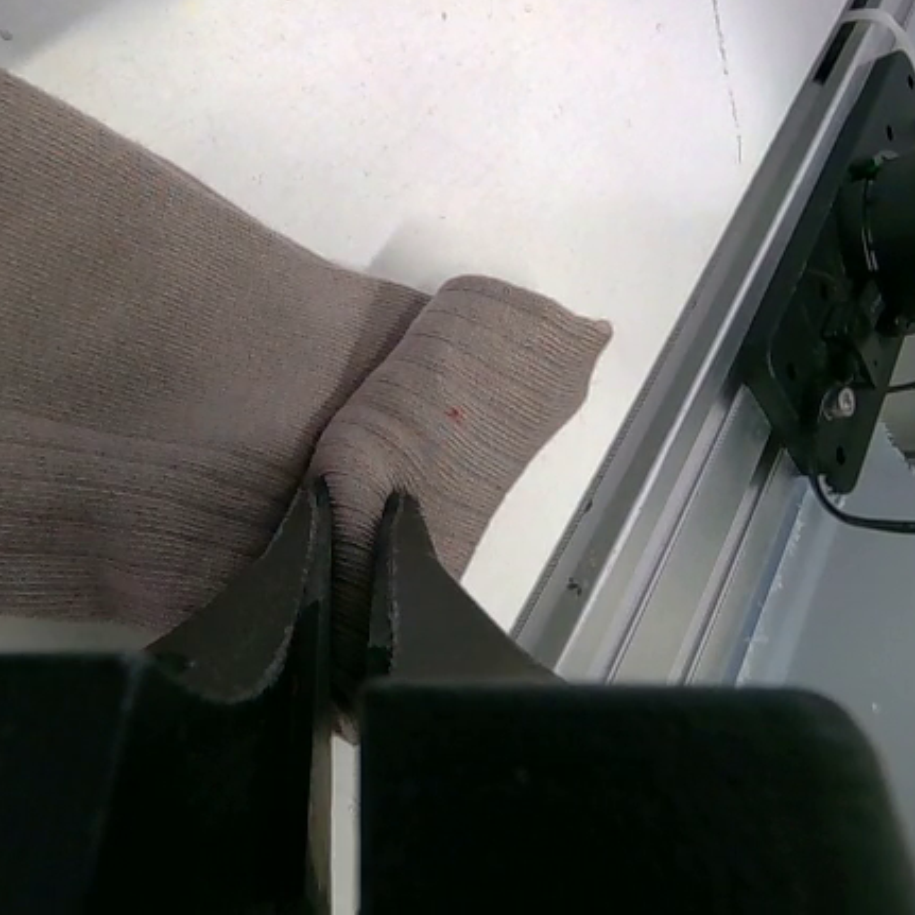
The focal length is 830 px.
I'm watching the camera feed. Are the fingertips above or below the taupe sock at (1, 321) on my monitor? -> below
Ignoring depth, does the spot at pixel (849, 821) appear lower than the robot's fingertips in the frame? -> yes
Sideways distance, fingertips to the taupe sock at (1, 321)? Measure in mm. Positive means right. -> -55
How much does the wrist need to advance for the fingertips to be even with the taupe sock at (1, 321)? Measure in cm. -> 0.8
